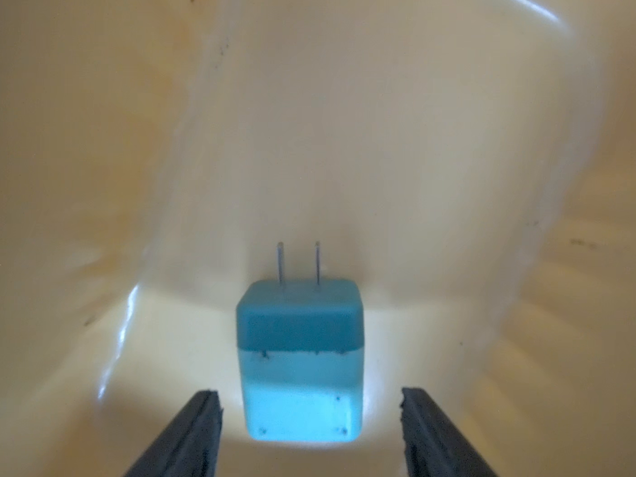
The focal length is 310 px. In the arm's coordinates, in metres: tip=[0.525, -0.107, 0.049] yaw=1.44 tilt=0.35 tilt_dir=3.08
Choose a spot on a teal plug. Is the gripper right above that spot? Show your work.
Teal plug: pixel (301, 339)
Going straight down, the gripper lands at: (309, 400)
Error right in the image ≈ -0.003 m
Error up in the image ≈ 0.020 m
Image right, in the arm's axes = (cos(yaw), sin(yaw)) = (cos(1.44), sin(1.44)) = (0.130, 0.991)
Image up, in the arm's axes = (-sin(yaw), cos(yaw)) = (-0.991, 0.130)
Move = error right * image right + error up * image up = -0.003 * (0.130, 0.991) + 0.020 * (-0.991, 0.130) = (-0.020, 0.000) m
Target = tip + move = (0.525, -0.107) + (-0.020, 0.000) = (0.505, -0.107) m
Distance to move = sqrt((-0.020)^2 + 0.000^2) = 0.02000 m
Lined up (within 0.02 m)? 0.02000 >= 0.02, so no
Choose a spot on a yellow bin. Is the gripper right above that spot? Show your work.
Yellow bin: pixel (346, 104)
Going straight down, the gripper lands at: (309, 400)
Error right in the image ≈ 0.013 m
Error up in the image ≈ 0.091 m
Image right, in the arm's axes = (cos(yaw), sin(yaw)) = (cos(1.44), sin(1.44)) = (0.130, 0.991)
Image up, in the arm's axes = (-sin(yaw), cos(yaw)) = (-0.991, 0.130)
Move = error right * image right + error up * image up = 0.013 * (0.130, 0.991) + 0.091 * (-0.991, 0.130) = (-0.088, 0.025) m
Target = tip + move = (0.525, -0.107) + (-0.088, 0.025) = (0.437, -0.082) m
Distance to move = sqrt((-0.088)^2 + 0.025^2) = 0.091 m
Lined up (within 0.02 m)? 0.091 >= 0.02, so no
